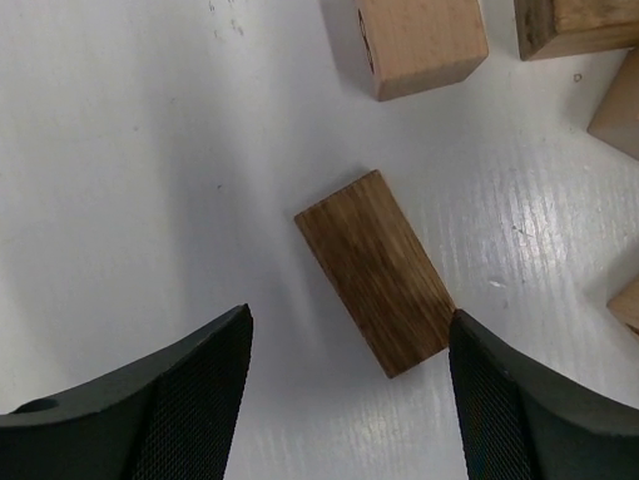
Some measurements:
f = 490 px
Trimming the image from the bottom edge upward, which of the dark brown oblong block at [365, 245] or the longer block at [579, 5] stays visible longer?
The longer block.
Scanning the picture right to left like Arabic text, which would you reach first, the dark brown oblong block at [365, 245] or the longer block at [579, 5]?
The longer block.
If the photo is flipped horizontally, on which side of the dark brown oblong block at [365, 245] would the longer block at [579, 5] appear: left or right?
Left.
